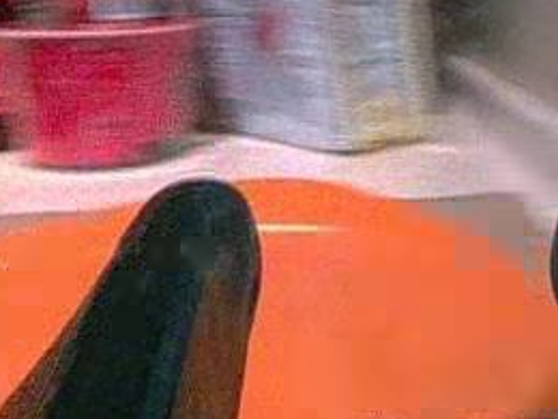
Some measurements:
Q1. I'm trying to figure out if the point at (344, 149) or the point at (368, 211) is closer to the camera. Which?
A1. the point at (368, 211)

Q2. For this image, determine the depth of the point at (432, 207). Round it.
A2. about 42 centimetres

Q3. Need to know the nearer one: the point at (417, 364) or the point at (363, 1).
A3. the point at (417, 364)

